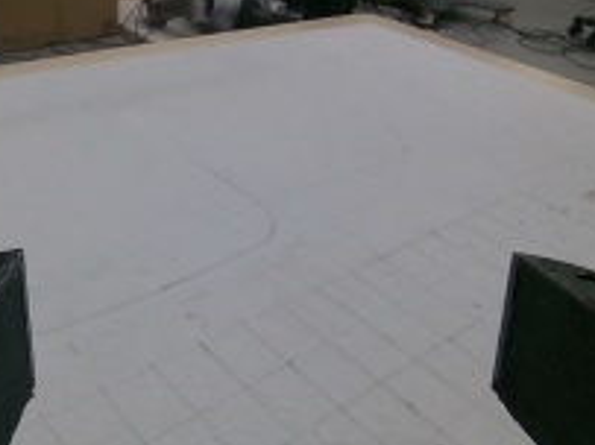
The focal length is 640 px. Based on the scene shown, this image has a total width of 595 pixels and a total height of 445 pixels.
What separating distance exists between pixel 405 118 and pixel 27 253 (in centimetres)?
26.9

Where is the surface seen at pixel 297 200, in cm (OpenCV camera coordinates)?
(-0.1, -1.0, 31.4)

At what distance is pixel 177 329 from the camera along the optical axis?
22.1cm

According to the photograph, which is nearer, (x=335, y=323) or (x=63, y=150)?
(x=335, y=323)

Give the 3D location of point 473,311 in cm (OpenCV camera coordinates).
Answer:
(6.8, 3.6, 26.2)

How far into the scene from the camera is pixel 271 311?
0.239 m

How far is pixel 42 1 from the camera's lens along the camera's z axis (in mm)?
2210

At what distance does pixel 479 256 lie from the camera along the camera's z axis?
0.299m

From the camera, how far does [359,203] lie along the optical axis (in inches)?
12.69

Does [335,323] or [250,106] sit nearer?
[335,323]

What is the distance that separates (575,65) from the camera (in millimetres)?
3039

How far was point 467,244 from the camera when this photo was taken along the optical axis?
0.305 meters

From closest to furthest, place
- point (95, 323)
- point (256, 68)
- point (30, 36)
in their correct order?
point (95, 323) < point (256, 68) < point (30, 36)

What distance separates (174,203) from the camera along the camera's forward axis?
29.3 cm

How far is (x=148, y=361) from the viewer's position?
205 mm

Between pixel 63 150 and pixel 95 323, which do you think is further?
pixel 63 150

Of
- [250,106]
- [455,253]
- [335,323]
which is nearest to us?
[335,323]

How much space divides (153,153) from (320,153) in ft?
0.307

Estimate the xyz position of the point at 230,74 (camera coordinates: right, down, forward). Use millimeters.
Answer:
(-49, -104, 452)

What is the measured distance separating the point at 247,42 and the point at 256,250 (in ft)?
0.970

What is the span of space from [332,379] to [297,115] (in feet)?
0.737

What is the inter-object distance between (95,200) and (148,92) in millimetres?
140

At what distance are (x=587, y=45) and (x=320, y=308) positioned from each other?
138.31 inches
